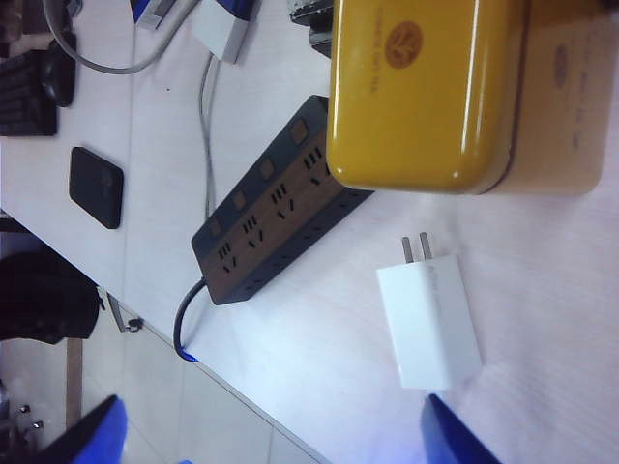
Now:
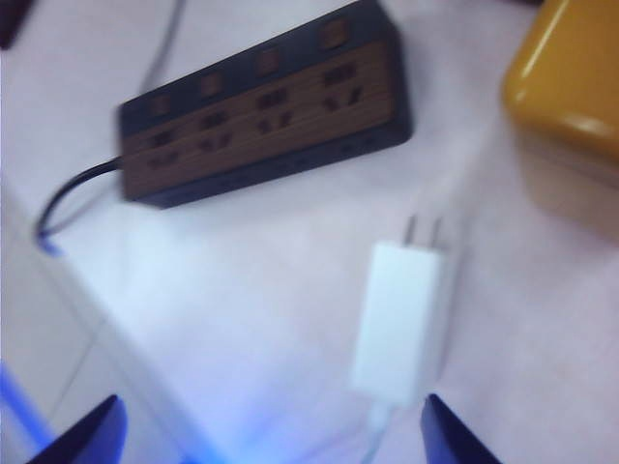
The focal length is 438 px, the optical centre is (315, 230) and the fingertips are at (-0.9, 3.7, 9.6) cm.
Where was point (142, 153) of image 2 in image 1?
[216, 266]
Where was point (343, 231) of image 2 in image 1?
[369, 268]
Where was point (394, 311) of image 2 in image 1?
[406, 318]
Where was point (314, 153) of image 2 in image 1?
[321, 219]
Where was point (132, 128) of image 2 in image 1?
[204, 251]
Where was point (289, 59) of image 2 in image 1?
[280, 160]
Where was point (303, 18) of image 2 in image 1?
[279, 126]
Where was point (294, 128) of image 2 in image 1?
[300, 207]
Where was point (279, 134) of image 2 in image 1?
[292, 216]
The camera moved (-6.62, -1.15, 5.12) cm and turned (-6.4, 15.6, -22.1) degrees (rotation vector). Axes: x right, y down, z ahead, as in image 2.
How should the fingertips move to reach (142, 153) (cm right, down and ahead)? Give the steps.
Match in image 1: (216, 266)
Lens distortion: small
With the camera's turn undone = (216, 266) rotated by (6.4, -15.6, 22.1) degrees = (84, 150)
Disparity in x = 84 - 142 = -58 px
Pixels from centre = 84 - 315 = -231 px
Depth = (focal length × move right - pixels from centre × move ahead) / disparity = (438 × (-6.62) - (-231) × 5.12) / (-58) = (-2899.56 - (-1182.72)) / (-58) = -1716.84 / (-58) = 29.6 cm
Right of the camera = (x - centre x) × depth / focal length = (142 - 315) × 29.6 / 438 = -11.7 cm
Down from the camera = (y - centre y) × depth / focal length = (153 - 230) × 29.6 / 438 = -5.2 cm
Offset = (right, down, depth) - fingertips = (-11.7, -5.2, 29.6) - (-0.9, 3.7, 9.6) = (-10.8, -8.9, 20.0) cm
Between the fingers? no
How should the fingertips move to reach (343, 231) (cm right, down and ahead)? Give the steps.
Match in image 1: (369, 268)
Lens distortion: small
With the camera's turn undone = (369, 268) rotated by (6.4, -15.6, 22.1) degrees = (243, 215)
Disparity in x = 243 - 343 = -100 px
Pixels from centre = 243 - 315 = -72 px
Depth = (focal length × move right - pixels from centre × move ahead) / disparity = (438 × (-6.62) - (-72) × 5.12) / (-100) = (-2899.56 - (-368.64)) / (-100) = -2530.92 / (-100) = 25.3 cm
Right of the camera = (x - centre x) × depth / focal length = (343 - 315) × 25.3 / 438 = 1.6 cm
Down from the camera = (y - centre y) × depth / focal length = (231 - 230) × 25.3 / 438 = 0.1 cm
Offset = (right, down, depth) - fingertips = (1.6, 0.1, 25.3) - (-0.9, 3.7, 9.6) = (2.5, -3.6, 15.7) cm
Between the fingers? no
